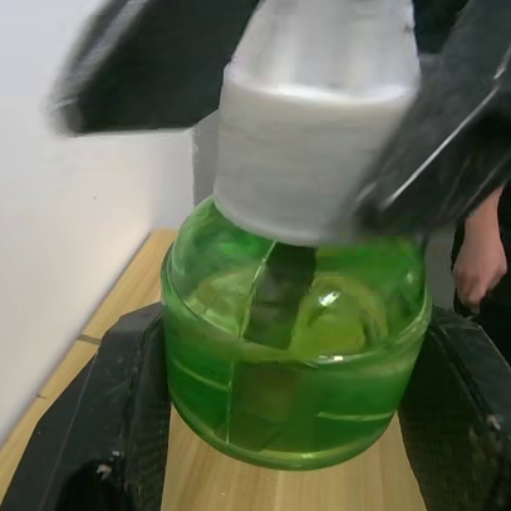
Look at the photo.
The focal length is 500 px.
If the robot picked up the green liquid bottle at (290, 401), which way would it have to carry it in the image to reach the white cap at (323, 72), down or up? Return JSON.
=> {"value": "up"}
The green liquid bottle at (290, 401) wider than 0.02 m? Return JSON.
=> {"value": true}
